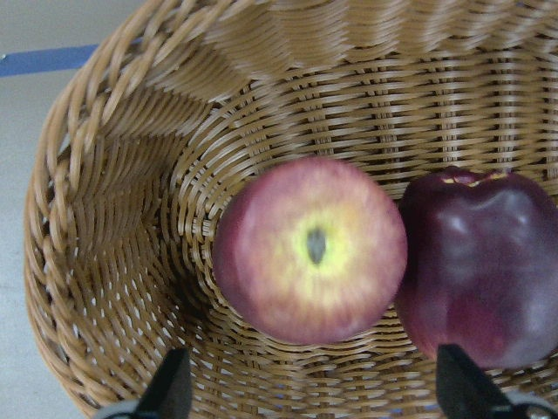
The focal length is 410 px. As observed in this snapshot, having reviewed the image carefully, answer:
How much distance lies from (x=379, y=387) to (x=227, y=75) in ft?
0.595

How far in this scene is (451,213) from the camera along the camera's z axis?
0.159 metres

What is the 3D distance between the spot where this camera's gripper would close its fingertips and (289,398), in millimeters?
74

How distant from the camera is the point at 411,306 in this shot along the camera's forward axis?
170mm

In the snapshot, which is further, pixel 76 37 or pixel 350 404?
pixel 350 404

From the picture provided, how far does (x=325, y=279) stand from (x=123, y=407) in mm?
96

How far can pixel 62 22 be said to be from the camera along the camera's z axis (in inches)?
7.35

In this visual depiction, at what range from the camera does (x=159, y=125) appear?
0.545ft

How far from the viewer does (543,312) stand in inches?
6.05

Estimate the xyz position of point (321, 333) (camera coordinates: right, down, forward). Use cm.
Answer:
(1.5, 4.7, 15.5)

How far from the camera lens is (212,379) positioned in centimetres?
20.9

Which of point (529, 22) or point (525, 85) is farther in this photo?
point (525, 85)

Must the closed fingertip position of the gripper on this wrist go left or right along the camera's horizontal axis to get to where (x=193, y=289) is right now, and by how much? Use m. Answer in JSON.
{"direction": "left", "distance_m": 0.058}

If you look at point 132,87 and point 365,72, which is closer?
point 132,87

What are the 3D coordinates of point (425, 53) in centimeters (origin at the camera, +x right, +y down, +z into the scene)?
(6.9, -7.5, 19.4)

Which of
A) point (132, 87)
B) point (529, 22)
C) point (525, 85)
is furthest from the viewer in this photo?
point (525, 85)

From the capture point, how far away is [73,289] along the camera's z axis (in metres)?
0.154

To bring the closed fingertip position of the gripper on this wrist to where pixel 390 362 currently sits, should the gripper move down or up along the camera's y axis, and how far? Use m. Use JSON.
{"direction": "down", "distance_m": 0.030}

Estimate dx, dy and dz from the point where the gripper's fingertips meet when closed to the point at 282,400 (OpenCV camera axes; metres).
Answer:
(-0.011, 0.045, 0.058)

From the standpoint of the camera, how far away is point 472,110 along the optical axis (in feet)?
0.678

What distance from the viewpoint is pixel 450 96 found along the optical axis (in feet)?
0.657

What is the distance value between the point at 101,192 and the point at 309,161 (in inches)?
3.18

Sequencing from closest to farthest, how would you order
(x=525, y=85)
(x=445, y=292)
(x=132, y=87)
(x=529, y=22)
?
(x=132, y=87)
(x=445, y=292)
(x=529, y=22)
(x=525, y=85)

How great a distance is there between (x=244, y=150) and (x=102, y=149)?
0.231ft

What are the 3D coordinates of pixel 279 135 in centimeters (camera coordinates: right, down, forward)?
(-0.1, -3.6, 19.7)

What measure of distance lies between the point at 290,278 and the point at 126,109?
8.3cm

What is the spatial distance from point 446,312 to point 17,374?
0.769ft
